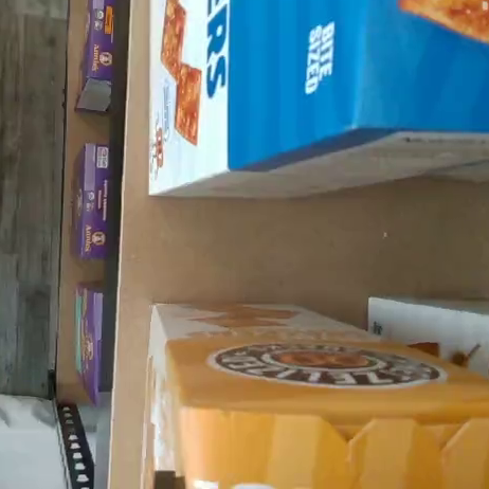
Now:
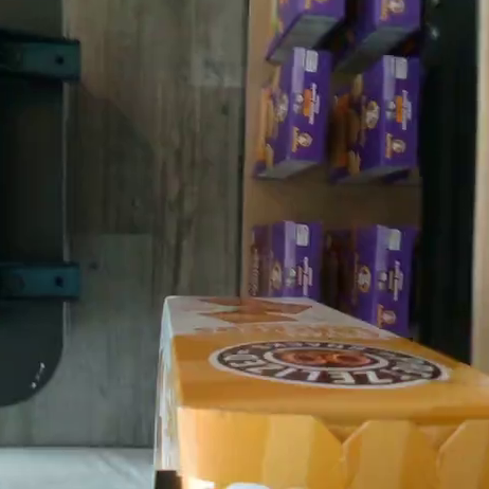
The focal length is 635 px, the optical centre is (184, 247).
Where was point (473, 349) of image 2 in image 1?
[121, 188]
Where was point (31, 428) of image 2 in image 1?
out of view
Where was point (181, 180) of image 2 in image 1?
[3, 114]
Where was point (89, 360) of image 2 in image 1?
out of view
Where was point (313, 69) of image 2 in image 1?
out of view
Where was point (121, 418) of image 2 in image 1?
out of view
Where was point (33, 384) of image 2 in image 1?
out of view
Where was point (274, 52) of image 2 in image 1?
out of view
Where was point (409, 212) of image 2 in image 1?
hidden
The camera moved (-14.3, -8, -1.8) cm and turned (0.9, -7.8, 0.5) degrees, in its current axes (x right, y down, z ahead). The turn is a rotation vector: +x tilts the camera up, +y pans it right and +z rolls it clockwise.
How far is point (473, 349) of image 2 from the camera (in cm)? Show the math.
Same point in image 1: (121, 188)
Lens distortion: small
Corrected for the turn = (121, 188) rotated by (-0.9, 7.8, -0.5) degrees = (207, 198)
Parallax in x = 207 - 473 = -266 px
Pixels from centre = 207 - 184 = 23 px
Depth = (focal length * move right - pixels from centre * move ahead) / parallax = (635 * (-14.3) - 23 * (-1.8)) / (-266) = (-9080.5 - (-41.4)) / (-266) = -9039.1 / (-266) = 34.0 cm
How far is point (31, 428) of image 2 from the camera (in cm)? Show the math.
Same point in image 1: out of view, so can't triangulate
Estimated depth ~ 102.4 cm
